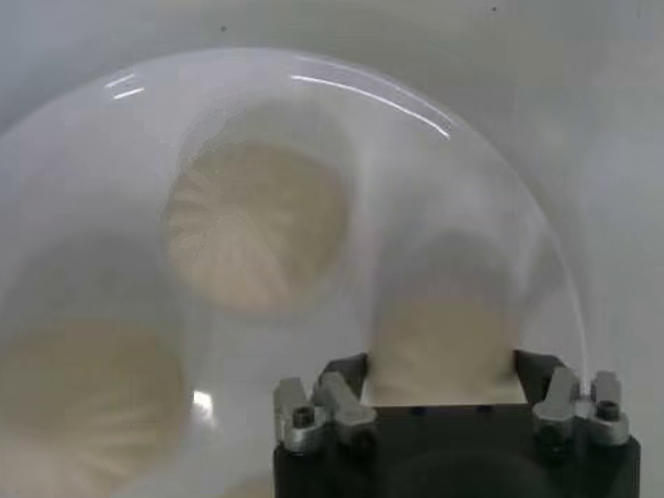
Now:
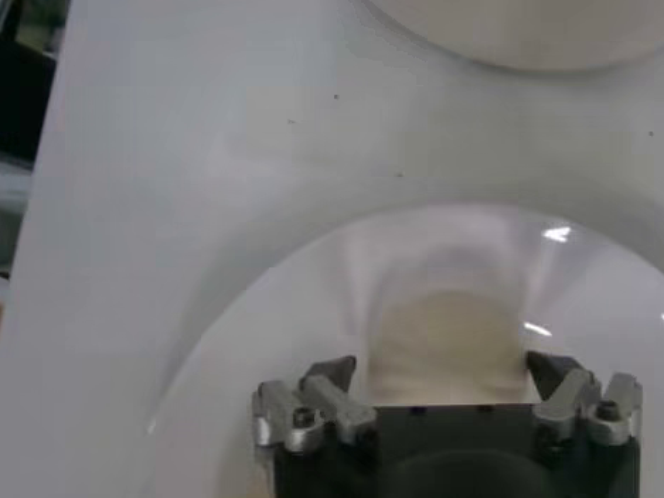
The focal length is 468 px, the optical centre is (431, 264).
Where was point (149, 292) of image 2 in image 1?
out of view
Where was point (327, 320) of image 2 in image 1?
[127, 167]
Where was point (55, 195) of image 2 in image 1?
out of view
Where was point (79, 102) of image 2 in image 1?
out of view
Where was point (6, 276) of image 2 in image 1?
out of view
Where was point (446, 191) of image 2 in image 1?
[273, 47]
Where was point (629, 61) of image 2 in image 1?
out of view
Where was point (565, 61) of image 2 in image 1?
out of view
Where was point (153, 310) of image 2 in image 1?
out of view
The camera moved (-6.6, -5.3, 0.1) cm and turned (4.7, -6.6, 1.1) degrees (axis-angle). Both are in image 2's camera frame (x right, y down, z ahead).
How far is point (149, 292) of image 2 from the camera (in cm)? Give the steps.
In image 1: out of view, so can't triangulate
Depth ≈ 24.8 cm
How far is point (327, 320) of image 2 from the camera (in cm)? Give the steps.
In image 1: (127, 167)
Lens distortion: small
Corrected for the turn = (127, 167) rotated by (-4.7, 6.6, -1.1) degrees = (200, 216)
Disparity in x = 200 - 327 = -127 px
Pixels from centre = 200 - 431 = -231 px
Depth = (focal length × move right - pixels from centre × move ahead) / disparity = (468 × (-6.6) - (-231) × 0.1) / (-127) = (-3088.8 - (-23.1)) / (-127) = -3065.7 / (-127) = 24.1 cm
